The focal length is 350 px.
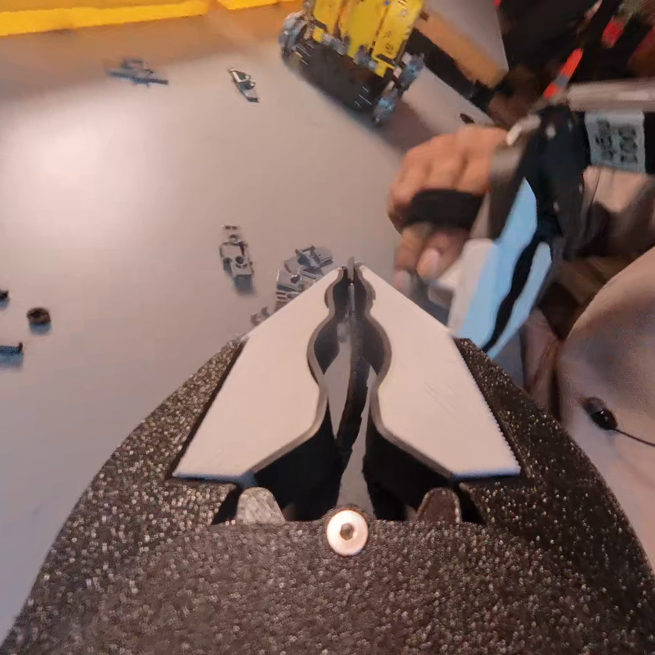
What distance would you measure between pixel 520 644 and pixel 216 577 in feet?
0.127

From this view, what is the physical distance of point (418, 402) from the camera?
7.8cm

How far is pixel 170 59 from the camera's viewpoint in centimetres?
27.8

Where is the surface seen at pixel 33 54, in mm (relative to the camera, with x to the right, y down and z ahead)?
(-178, -169, 226)

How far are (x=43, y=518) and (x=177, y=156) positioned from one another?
0.681 ft

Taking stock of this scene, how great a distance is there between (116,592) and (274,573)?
0.020 m

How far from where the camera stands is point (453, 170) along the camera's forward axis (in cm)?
19.0

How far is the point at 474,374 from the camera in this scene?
0.274ft

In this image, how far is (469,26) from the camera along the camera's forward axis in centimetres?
53.2

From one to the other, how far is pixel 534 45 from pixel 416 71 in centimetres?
91.8

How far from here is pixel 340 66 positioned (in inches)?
13.61

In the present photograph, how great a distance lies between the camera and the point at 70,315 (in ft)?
0.567

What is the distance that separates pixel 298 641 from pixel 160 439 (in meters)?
0.044

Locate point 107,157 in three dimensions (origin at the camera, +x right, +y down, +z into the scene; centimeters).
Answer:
(-12.8, -10.2, 21.7)

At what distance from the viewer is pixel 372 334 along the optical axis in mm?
103

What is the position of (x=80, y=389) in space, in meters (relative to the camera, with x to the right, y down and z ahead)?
(-0.103, 0.025, 0.162)

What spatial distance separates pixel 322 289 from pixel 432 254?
9.1 centimetres

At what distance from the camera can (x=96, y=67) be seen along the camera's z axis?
0.795ft
